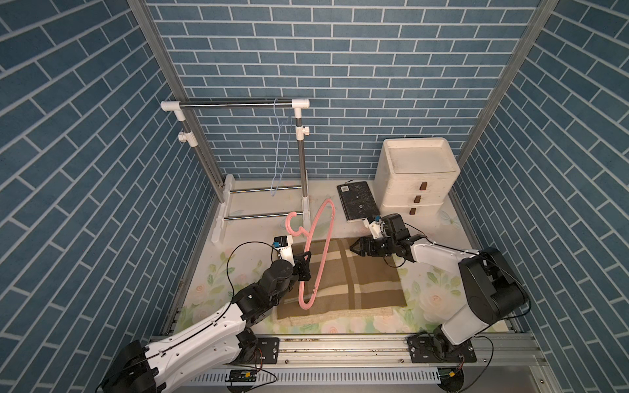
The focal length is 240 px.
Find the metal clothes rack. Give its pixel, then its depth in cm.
(224, 189), 113.2 cm
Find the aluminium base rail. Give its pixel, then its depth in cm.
(288, 364), 73.2 cm
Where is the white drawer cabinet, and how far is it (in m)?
(415, 176), 0.904 m
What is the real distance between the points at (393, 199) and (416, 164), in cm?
16.9
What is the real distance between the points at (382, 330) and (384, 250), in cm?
26.3
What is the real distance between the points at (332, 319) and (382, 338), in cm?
17.3
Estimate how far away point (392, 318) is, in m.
0.815
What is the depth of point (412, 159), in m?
0.982
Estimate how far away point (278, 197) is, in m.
1.158
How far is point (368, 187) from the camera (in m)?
1.183
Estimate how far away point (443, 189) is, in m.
0.968
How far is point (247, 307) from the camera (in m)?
0.568
